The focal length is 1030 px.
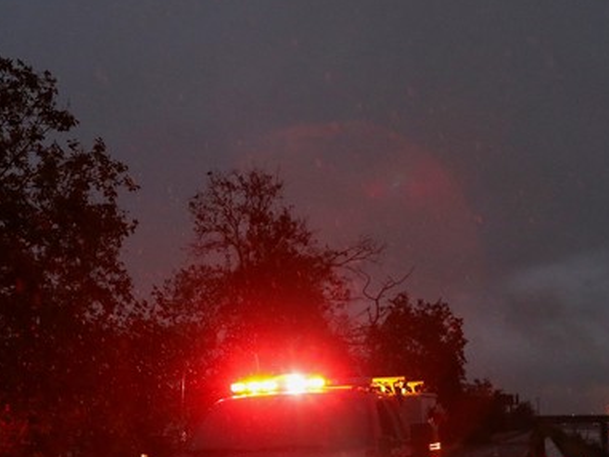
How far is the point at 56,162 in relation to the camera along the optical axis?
18902mm

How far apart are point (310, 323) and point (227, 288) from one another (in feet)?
12.5

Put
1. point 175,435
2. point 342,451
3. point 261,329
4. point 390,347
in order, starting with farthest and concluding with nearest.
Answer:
point 390,347 > point 261,329 > point 175,435 > point 342,451

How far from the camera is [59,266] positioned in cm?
1881

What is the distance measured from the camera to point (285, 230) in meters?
43.3

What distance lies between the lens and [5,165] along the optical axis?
18832 millimetres

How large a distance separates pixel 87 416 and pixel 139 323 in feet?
6.63

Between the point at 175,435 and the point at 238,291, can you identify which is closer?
the point at 175,435

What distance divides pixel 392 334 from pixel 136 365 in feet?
153

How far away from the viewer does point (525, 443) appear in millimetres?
59122

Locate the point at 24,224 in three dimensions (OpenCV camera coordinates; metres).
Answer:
(-4.96, -0.06, 18.62)

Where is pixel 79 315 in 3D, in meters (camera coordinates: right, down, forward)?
(-4.06, 1.58, 18.77)

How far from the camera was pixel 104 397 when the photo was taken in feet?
63.2

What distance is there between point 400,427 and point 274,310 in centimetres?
3169

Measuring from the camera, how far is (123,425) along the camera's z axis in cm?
1962

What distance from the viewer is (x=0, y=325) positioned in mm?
18244

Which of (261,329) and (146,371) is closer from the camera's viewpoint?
(146,371)

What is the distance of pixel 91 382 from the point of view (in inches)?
744

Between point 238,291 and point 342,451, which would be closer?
point 342,451

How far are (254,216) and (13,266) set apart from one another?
25.5m

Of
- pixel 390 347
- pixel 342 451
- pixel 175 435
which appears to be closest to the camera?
pixel 342 451

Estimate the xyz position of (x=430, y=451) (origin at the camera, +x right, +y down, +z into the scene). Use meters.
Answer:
(1.32, 2.33, 10.62)

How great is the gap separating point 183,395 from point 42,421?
12.7ft
